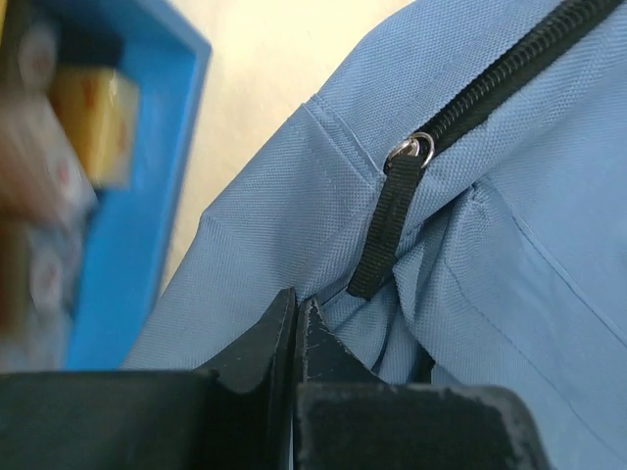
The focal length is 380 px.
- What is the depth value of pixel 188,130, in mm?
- 253 mm
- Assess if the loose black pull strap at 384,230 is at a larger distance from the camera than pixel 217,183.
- No
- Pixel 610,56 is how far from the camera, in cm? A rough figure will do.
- 11 cm
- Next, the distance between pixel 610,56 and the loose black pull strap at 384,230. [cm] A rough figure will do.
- 8 cm
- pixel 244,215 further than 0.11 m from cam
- Yes
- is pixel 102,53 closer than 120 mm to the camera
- No
